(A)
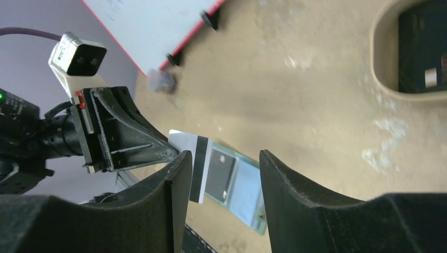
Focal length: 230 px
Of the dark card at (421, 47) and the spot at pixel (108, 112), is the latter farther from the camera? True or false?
True.

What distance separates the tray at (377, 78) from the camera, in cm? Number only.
21.4

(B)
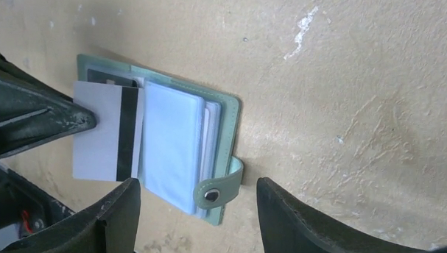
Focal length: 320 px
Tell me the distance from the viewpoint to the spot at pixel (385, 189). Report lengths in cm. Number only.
17.0

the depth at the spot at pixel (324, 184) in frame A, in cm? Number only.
29.0

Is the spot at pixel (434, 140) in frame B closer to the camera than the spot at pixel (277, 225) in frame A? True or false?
False.

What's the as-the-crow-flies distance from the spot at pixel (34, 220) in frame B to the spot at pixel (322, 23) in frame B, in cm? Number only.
47.6

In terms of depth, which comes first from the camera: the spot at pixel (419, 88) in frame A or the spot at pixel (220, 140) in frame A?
spot at pixel (419, 88) in frame A

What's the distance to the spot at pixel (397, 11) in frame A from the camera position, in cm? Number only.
22.0

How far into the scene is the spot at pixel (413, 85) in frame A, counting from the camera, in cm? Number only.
21.8

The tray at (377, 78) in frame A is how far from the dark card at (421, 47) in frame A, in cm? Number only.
4.8

